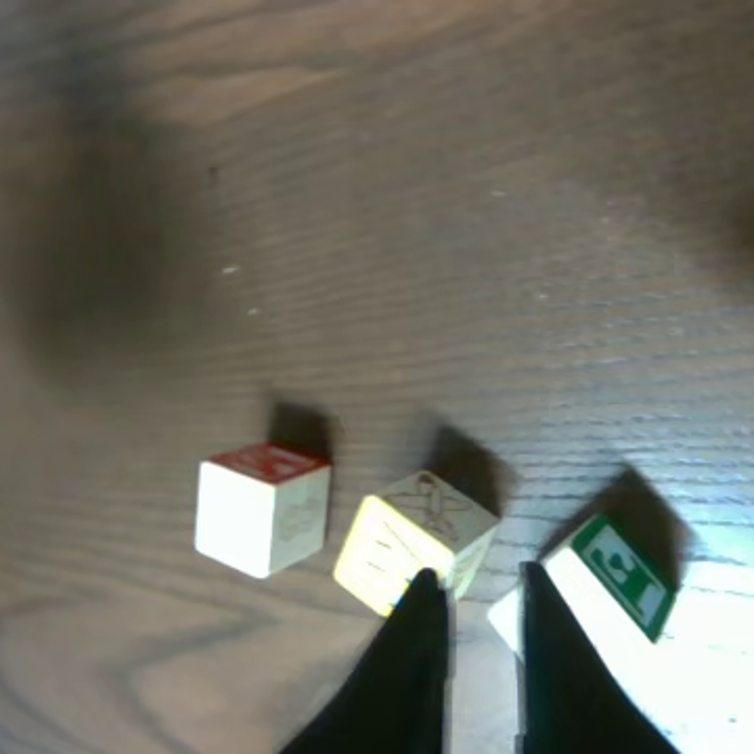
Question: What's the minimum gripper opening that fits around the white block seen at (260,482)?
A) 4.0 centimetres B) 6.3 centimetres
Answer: A

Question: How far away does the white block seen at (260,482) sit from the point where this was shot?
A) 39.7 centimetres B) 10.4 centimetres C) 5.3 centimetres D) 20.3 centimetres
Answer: D

